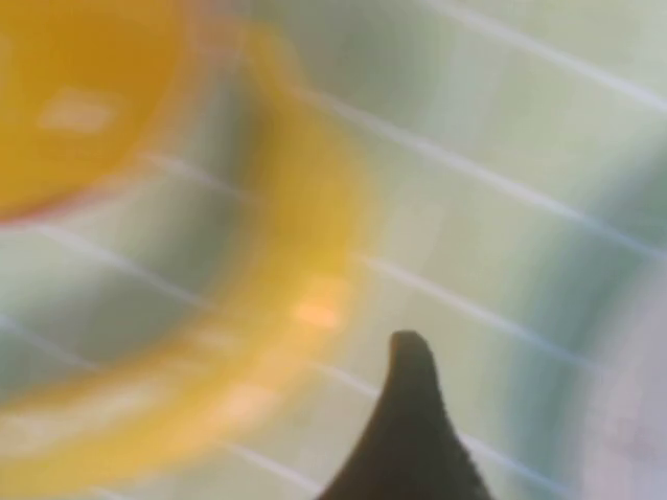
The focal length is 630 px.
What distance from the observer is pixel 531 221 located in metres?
0.212

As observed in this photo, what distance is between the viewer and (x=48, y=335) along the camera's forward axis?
9.44 inches

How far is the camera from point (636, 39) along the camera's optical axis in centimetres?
20.2

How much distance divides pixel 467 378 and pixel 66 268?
151 mm

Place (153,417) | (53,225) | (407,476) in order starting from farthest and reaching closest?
1. (53,225)
2. (153,417)
3. (407,476)

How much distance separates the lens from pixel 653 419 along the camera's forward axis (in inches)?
8.28

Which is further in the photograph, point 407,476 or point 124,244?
point 124,244

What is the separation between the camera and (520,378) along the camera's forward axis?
0.214 metres

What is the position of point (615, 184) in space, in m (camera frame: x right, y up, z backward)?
(0.091, 0.021, -0.207)

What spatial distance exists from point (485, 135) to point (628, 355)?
86 mm

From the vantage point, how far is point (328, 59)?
0.215m

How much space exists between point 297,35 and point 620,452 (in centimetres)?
17.6

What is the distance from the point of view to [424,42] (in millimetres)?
211

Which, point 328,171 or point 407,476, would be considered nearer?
point 407,476

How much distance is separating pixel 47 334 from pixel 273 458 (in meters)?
0.097

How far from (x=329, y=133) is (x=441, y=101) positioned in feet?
0.126

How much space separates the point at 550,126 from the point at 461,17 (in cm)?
4.5

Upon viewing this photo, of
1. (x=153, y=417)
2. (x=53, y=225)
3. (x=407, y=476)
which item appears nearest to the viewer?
(x=407, y=476)

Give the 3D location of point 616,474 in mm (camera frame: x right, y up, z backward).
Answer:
(95, -75, -213)

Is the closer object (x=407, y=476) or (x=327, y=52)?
(x=407, y=476)

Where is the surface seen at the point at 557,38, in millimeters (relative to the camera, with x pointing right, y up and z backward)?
(71, 67, -205)

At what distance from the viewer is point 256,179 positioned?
216 mm

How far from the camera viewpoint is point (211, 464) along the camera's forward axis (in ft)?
0.774
